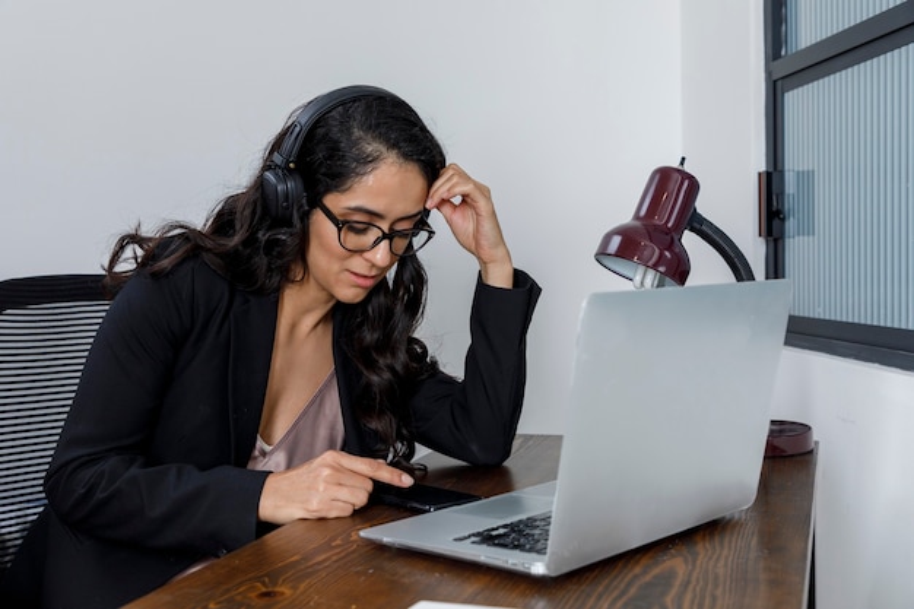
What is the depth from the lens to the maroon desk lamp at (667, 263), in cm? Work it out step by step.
Opposite edges: (644, 185), (810, 452)
Physical size across the view ≈ 35.9 cm
Apparent size = √((810 - 644)² + (452 - 185)²) = 314 px
Focal length ≈ 1050 px
Depth = focal length · physical size / apparent size = 1050 · 35.9 / 314 = 120.0 cm
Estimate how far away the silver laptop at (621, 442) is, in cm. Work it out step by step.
Opposite edges: (360, 533), (773, 388)
Physical size across the view ≈ 37.0 cm
Apparent size = √((773 - 360)² + (533 - 388)²) = 438 px
Depth = focal length · physical size / apparent size = 1050 · 37.0 / 438 = 88.7 cm
